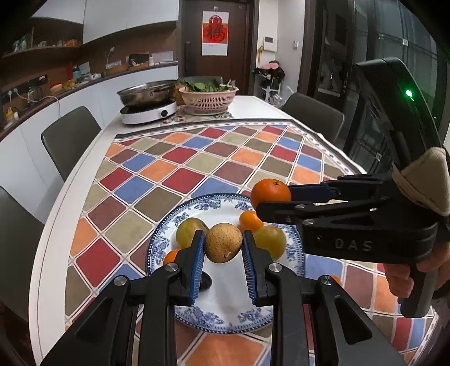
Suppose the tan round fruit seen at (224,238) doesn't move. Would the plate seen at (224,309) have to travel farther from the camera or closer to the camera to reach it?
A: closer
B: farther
A
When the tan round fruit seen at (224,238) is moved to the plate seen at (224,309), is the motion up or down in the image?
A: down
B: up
A
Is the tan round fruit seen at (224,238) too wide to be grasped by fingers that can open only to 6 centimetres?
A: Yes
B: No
B
